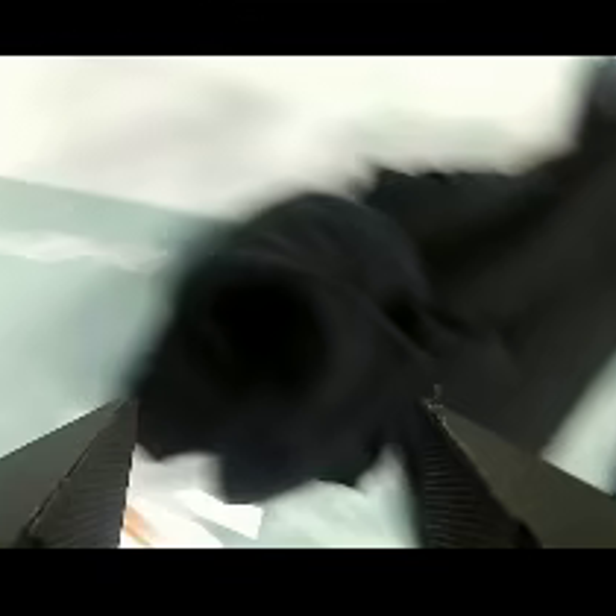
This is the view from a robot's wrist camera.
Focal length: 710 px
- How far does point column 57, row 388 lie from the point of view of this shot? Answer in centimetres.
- 22.9 centimetres or so.
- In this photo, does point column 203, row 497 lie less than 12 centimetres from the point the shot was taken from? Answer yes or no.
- no
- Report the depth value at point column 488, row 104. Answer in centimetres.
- Looks like 38.3 centimetres.
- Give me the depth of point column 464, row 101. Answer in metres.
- That's 0.367 metres.
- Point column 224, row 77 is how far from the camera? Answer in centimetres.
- Depth: 25.6 centimetres.
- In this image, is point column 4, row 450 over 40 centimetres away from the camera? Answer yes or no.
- no
